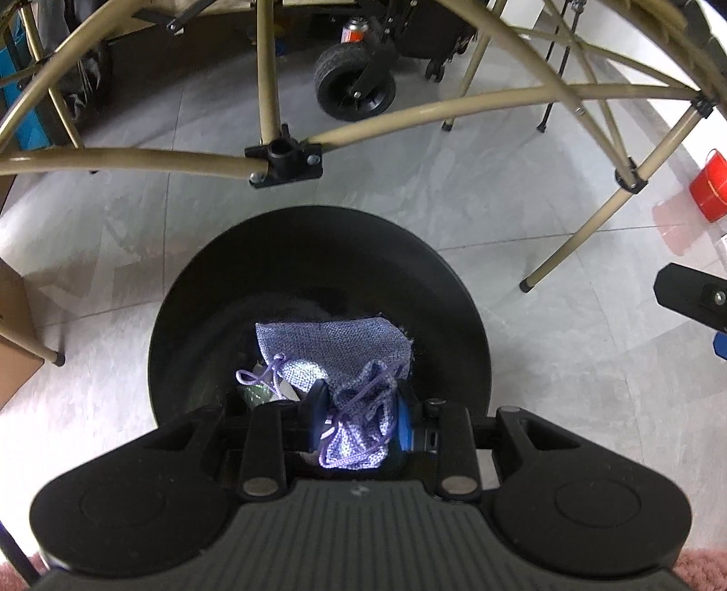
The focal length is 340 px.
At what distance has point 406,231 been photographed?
23.8cm

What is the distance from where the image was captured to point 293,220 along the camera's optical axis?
23.7 cm

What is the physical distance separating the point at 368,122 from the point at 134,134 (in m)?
0.71

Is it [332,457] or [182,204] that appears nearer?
[332,457]

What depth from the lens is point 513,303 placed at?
1.838 feet

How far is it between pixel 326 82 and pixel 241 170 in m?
0.52

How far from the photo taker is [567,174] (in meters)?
0.75

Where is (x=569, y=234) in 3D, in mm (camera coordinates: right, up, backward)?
(475, 159, -658)

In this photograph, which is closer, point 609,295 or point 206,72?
point 609,295

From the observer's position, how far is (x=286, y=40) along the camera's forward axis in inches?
31.52

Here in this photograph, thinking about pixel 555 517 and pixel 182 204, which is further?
pixel 182 204

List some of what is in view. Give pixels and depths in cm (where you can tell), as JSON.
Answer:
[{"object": "round black bin", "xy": [318, 254]}, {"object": "small lilac drawstring pouch", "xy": [358, 428], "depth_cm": 14.0}, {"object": "tiled floor", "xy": [454, 227], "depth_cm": 60.1}]

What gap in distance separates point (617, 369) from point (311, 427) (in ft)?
2.34

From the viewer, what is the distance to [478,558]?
1.56 inches

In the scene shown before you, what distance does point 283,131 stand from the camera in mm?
201

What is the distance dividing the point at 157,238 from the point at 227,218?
0.432ft

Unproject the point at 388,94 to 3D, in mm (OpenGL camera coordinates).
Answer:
(57, 437, -609)

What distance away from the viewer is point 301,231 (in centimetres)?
24.5
